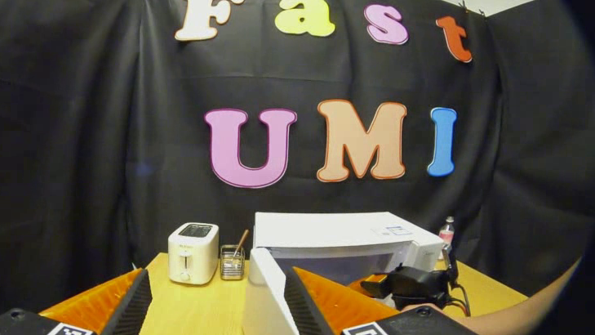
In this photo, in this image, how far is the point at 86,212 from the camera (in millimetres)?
562

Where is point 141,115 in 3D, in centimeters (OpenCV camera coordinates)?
(-51.9, -20.2, 75.2)

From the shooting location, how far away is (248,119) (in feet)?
2.731

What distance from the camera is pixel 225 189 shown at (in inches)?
32.73

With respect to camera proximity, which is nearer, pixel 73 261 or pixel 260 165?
pixel 73 261

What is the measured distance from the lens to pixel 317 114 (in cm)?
85.3

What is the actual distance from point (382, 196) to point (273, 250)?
0.584 metres

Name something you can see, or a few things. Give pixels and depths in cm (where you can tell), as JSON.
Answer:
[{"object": "white microwave", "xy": [342, 234], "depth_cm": 52.2}, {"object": "forearm", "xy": [521, 318]}, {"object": "small glass holder", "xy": [232, 261]}, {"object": "white toaster", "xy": [193, 252], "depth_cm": 58.2}]

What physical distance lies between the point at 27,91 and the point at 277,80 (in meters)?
0.750

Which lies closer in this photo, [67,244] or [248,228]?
[67,244]

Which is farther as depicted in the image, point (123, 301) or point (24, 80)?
point (24, 80)

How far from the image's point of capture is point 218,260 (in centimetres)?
74.2

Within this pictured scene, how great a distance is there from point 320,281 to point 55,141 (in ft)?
2.203

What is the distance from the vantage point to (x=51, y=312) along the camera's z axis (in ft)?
0.178

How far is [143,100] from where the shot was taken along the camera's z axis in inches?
29.59

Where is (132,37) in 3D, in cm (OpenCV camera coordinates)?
(-56.6, -55.3, 70.1)

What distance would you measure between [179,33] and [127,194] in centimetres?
71.4

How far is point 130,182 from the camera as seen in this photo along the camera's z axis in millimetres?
743
